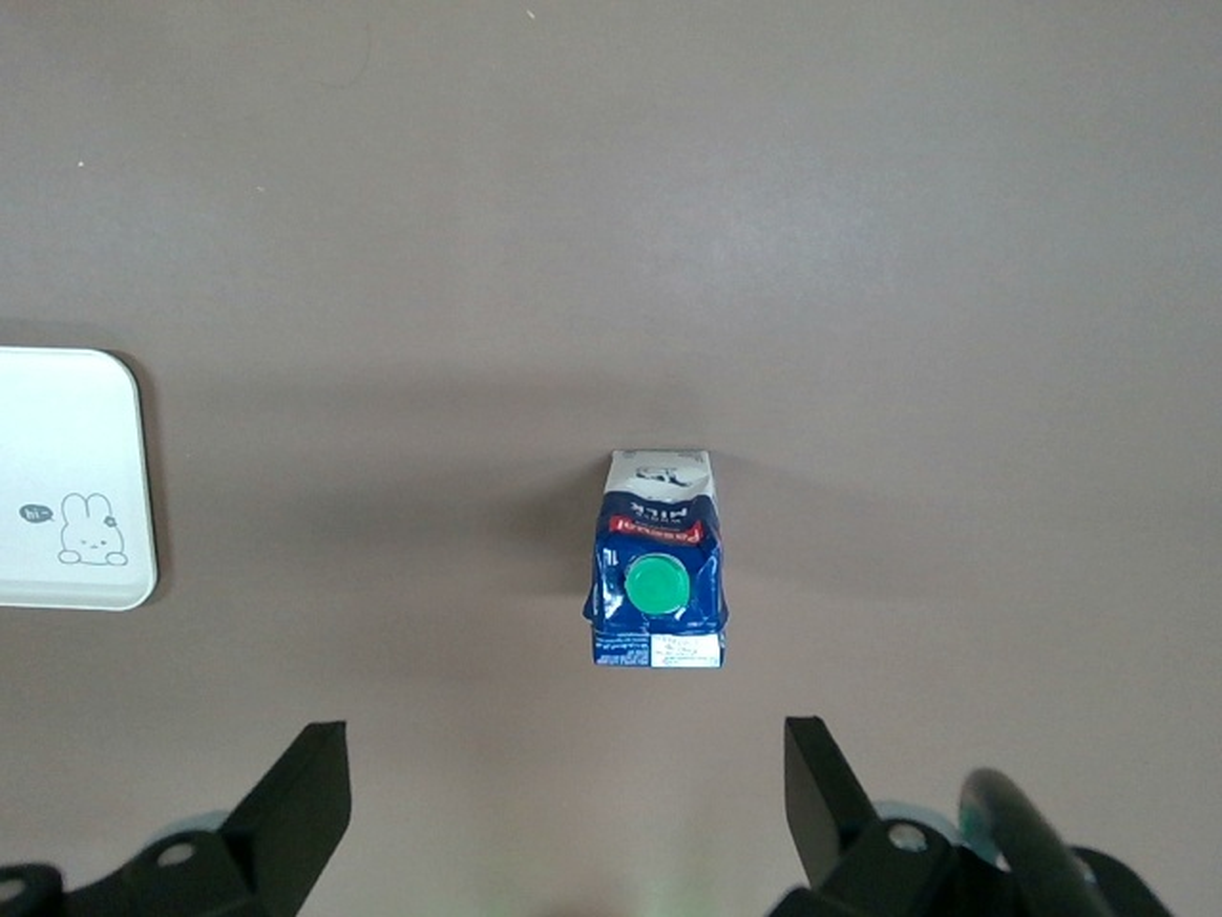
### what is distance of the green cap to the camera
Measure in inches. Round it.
15

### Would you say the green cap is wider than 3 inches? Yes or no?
No.

